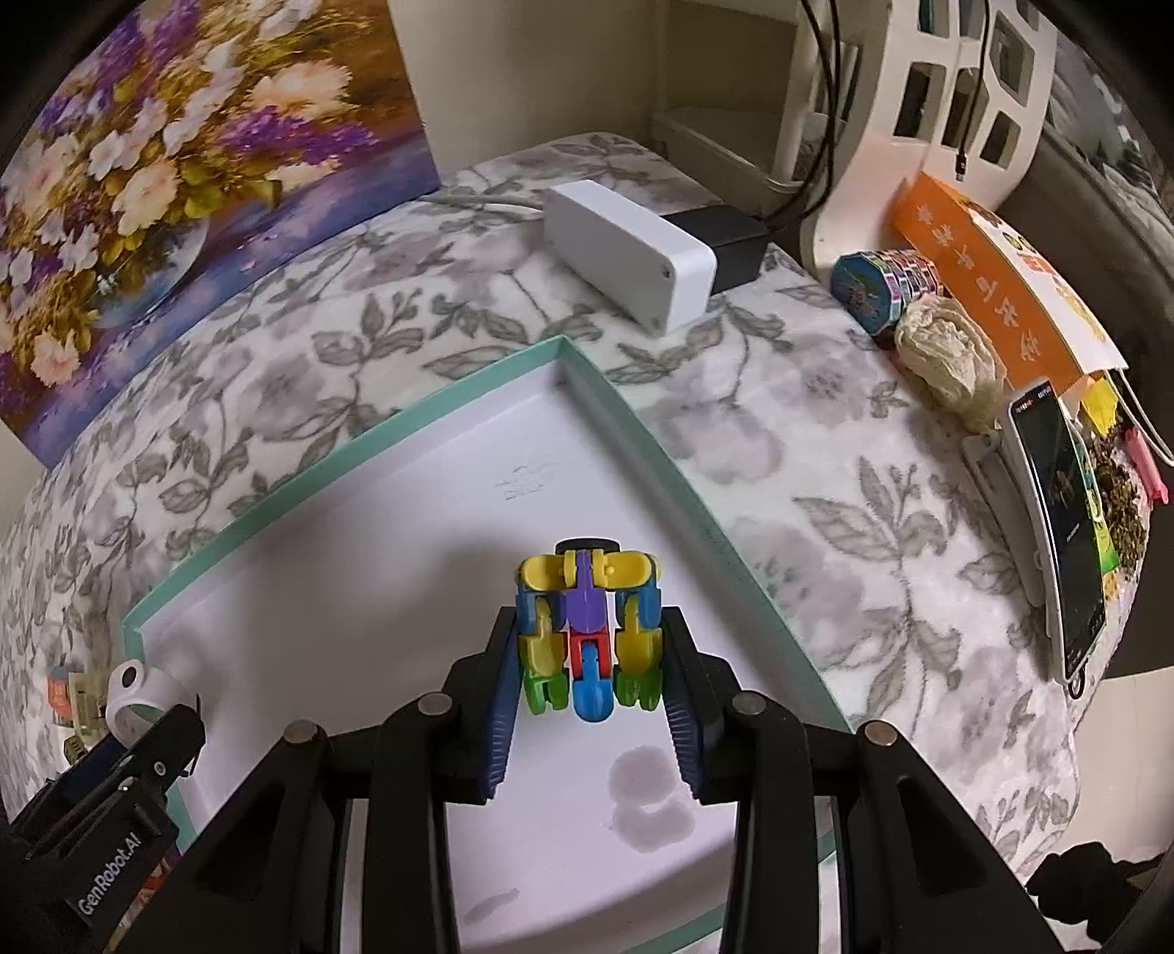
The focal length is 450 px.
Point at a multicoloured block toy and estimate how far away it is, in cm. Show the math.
Pixel: (564, 588)
Edges: (519, 631), (660, 628)
Apparent span = sqrt((660 - 519)**2 + (631 - 628)**2) = 141 px
Real span ~ 3.4 cm
Distance = focal length * real span / apparent span = 450 * 3.4 / 141 = 10.9 cm
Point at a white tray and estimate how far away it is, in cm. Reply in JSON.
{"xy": [336, 604], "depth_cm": 17.2}
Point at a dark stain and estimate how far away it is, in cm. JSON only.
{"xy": [642, 776], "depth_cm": 14.2}
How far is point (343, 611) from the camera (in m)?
0.171
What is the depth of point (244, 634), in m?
0.167
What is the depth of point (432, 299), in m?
0.240
